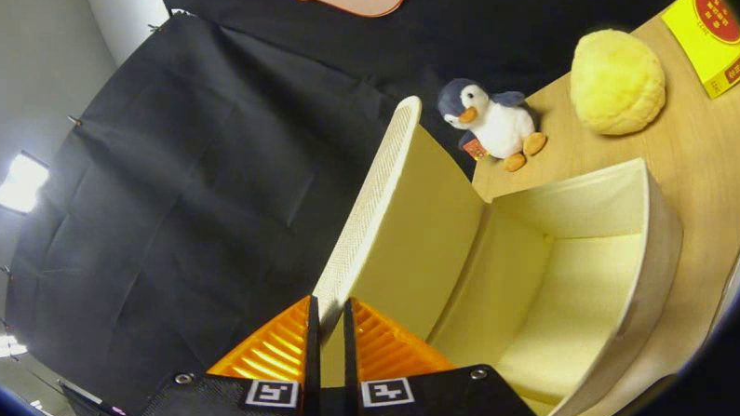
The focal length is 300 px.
What's the depth of point x=553, y=147 in this frame, in inches?
Answer: 20.1
How far is it from point x=266, y=241 over to point x=238, y=64, in inches?
Answer: 30.1
Checking: how far is point x=266, y=241 from my camera right now, in inches?
Answer: 36.2
Guess how far point x=519, y=112 is from the lens. (in inches)
Answer: 20.0
